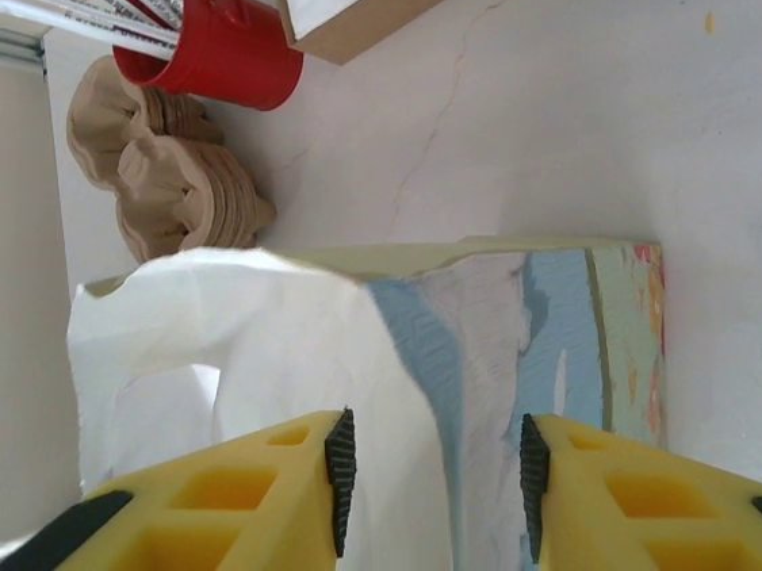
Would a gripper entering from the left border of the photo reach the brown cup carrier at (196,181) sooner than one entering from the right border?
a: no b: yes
b
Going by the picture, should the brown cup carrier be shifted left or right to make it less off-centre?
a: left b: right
b
